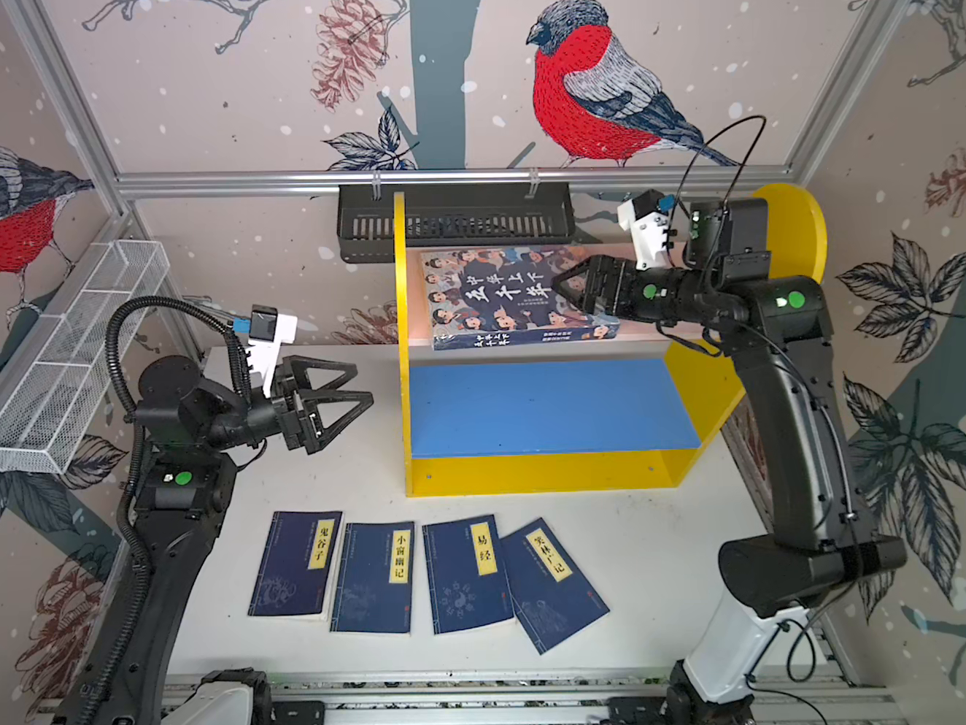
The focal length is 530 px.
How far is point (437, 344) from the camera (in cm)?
65.1
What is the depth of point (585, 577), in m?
0.869
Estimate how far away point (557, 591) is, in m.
0.858
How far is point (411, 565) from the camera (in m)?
0.879
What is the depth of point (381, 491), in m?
0.993
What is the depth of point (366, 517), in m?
0.964
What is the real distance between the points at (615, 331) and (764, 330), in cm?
21.5
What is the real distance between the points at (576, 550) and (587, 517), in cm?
7.1
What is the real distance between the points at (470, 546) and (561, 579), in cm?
15.6
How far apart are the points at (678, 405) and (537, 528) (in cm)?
33.5
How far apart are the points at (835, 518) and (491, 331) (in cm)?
37.8
